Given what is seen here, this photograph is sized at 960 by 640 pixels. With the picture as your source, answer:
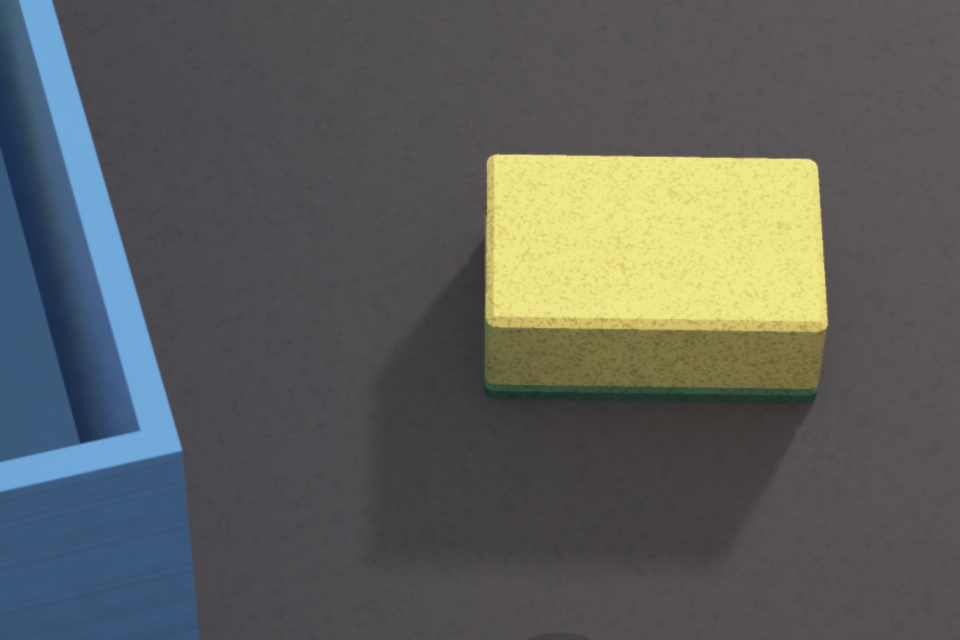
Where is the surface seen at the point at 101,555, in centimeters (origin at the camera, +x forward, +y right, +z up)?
(76.5, -8.1, -5.0)

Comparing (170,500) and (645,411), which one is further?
(645,411)

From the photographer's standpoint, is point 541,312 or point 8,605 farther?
point 541,312

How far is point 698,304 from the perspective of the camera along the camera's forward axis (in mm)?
936

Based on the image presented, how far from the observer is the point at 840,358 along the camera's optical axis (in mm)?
970

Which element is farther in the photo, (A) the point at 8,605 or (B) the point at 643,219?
(B) the point at 643,219

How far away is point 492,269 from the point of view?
942mm

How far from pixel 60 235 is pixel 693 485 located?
0.193 metres

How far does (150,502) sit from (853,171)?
319mm

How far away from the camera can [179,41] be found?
103.4 centimetres

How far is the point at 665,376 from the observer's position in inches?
37.40

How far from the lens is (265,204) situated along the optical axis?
999 mm

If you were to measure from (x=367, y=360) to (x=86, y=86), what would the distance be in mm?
126

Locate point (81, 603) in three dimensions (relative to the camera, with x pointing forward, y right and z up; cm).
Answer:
(77.7, -8.7, -6.2)

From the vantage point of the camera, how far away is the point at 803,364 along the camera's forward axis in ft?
3.101

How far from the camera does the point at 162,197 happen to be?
100.0cm

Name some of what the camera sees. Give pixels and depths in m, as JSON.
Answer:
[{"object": "sponge", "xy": [653, 279], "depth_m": 0.940}]

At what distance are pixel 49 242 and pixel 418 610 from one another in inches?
5.28
